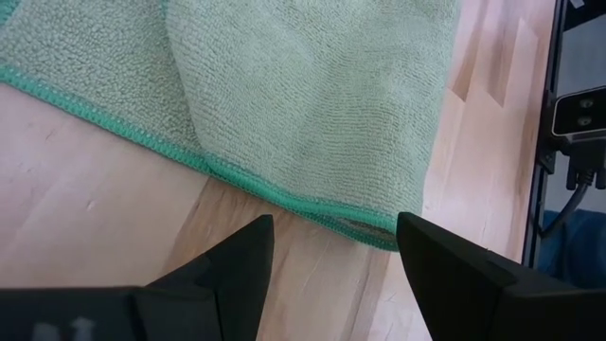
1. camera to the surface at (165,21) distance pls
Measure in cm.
11.5 cm.
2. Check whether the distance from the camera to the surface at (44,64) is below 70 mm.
No.
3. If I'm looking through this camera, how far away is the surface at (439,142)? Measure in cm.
20.5 cm.
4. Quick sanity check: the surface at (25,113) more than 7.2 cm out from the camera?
Yes.
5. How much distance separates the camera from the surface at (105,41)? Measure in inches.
4.5 in.
